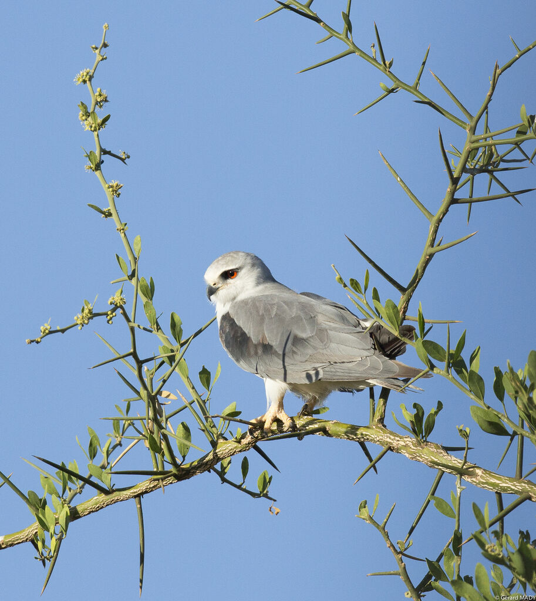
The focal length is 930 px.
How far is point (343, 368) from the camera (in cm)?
122.3
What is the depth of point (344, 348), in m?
1.25
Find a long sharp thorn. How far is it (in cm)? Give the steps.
Location: (408, 191)
Edges: (378, 151), (431, 220)
Apparent size = √((431 − 378)² + (220 − 151)²) = 87 px
Physical size ≈ 8.9 cm
Distance = focal length × physical size ÷ apparent size = 930 × 8.9 ÷ 87 = 95.1 cm
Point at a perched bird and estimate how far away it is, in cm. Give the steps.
Location: (298, 337)
Edges: (208, 290), (401, 387)
Apparent size = √((401 − 208)² + (387 − 290)²) = 216 px
Physical size ≈ 30.8 cm
Distance = focal length × physical size ÷ apparent size = 930 × 30.8 ÷ 216 = 132.6 cm
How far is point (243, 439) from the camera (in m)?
1.04
